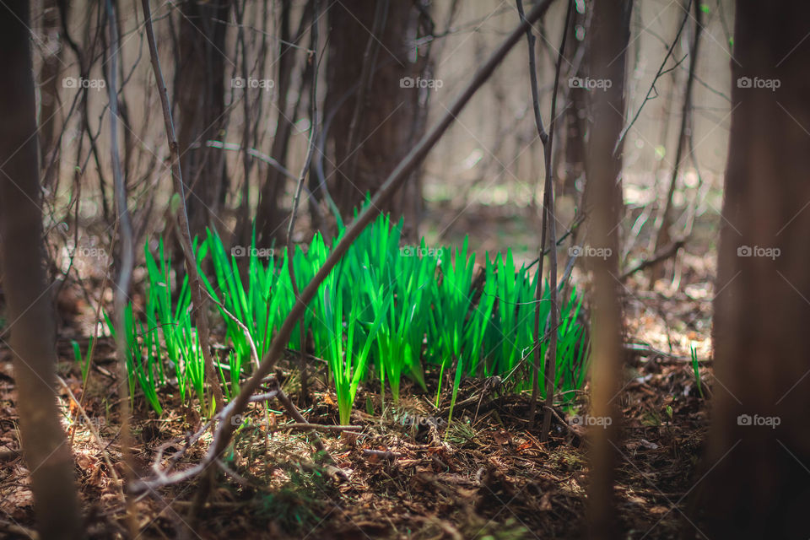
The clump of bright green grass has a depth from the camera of 98.2 cm.
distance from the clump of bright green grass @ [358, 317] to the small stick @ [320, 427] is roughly 25.2 cm
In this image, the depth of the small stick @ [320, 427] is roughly 76.0 cm.
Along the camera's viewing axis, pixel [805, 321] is 66.6 cm out.
